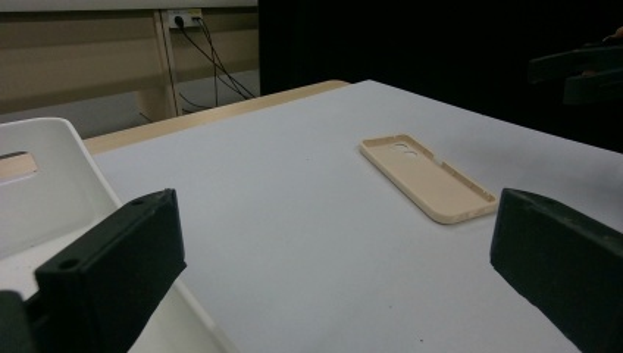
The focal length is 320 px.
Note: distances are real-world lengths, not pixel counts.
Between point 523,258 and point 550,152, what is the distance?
18.56 inches

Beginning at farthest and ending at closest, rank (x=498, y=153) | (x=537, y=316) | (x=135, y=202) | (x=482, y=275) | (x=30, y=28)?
(x=30, y=28) → (x=498, y=153) → (x=482, y=275) → (x=537, y=316) → (x=135, y=202)

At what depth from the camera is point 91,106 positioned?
2156mm

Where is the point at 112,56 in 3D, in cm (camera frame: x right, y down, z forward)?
(-87.4, -52.9, 139.4)

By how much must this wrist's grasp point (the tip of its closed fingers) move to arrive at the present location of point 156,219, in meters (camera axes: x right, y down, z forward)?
(-0.047, 0.003, -0.036)

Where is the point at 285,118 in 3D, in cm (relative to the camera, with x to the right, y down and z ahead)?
(-3.9, -9.2, 50.5)

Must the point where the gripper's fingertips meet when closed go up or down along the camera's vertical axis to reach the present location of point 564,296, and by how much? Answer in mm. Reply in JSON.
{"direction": "down", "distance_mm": 19}

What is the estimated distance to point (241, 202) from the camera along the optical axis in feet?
1.030

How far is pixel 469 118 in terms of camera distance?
0.545 metres

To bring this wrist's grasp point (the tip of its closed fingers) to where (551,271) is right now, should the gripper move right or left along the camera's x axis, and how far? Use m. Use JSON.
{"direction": "right", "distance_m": 0.045}

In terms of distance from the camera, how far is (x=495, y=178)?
15.09 inches

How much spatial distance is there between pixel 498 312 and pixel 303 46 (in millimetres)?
1389

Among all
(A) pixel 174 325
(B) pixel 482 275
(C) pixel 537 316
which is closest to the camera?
(A) pixel 174 325

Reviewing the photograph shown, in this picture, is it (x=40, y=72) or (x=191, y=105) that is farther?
(x=191, y=105)

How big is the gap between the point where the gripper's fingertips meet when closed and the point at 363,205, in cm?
21.5

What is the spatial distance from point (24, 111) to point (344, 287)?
1.616 metres

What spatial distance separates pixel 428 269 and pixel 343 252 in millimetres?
69

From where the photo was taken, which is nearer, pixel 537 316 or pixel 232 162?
pixel 537 316

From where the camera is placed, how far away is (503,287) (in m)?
0.244

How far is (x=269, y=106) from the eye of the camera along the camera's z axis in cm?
58.8

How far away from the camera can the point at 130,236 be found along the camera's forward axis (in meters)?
0.067

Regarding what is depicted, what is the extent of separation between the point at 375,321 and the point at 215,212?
0.169 metres

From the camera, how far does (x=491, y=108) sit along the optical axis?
957 millimetres

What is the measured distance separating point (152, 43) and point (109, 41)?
17.5 cm

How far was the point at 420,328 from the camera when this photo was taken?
210 mm

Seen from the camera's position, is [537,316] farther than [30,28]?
No

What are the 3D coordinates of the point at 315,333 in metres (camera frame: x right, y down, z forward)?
(0.003, 0.099, 0.202)
